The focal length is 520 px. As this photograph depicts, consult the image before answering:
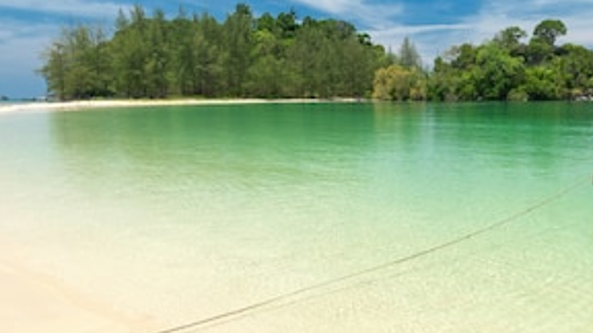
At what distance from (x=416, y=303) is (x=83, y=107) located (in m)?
64.7

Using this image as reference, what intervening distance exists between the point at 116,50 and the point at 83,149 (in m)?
63.5

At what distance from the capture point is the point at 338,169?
15.1 meters

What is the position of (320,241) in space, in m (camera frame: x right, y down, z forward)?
(0.43, 1.10, 8.05)

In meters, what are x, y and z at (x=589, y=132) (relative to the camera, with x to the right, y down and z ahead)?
(16.53, -1.77, 26.45)

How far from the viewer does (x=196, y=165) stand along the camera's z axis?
16.6 meters

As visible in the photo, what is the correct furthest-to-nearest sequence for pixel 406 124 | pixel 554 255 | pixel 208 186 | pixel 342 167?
pixel 406 124
pixel 342 167
pixel 208 186
pixel 554 255

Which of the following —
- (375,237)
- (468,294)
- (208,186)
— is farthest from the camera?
(208,186)

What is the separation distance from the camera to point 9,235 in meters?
9.21

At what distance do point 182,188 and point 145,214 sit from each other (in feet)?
8.69

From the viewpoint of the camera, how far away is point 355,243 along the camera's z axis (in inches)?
309

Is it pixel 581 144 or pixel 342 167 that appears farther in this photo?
pixel 581 144

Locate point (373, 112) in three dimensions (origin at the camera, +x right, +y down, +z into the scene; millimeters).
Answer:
(7970, -5464, 51832)

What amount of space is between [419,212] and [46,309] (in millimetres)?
5868

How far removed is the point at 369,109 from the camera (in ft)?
185

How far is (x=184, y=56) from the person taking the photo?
8028 centimetres

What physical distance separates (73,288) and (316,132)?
2226cm

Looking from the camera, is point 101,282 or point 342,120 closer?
point 101,282

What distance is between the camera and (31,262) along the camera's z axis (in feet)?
25.4

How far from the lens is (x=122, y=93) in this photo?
82.2 meters

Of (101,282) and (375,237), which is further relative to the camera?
(375,237)

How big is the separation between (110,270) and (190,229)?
1952 mm

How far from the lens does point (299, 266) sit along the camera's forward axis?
6.99 meters
